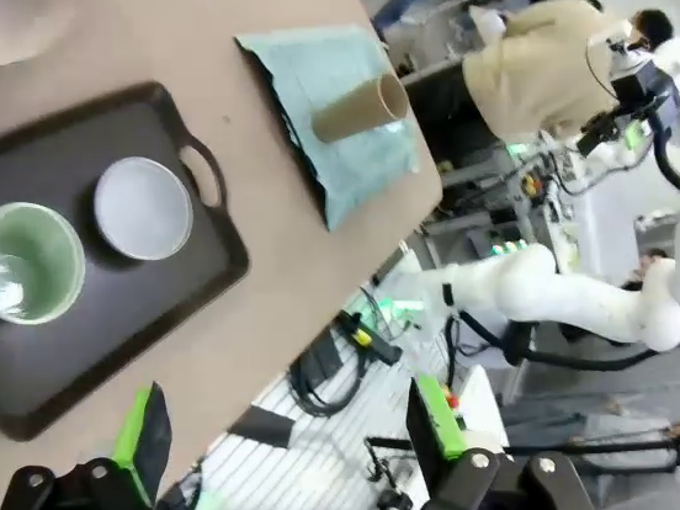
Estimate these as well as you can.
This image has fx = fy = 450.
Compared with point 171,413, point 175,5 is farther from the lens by 3.3 inches.
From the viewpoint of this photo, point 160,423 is 4.9 inches away.
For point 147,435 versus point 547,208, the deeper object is point 547,208.
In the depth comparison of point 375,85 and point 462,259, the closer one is point 375,85.
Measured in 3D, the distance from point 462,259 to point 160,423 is 128.5 inches.
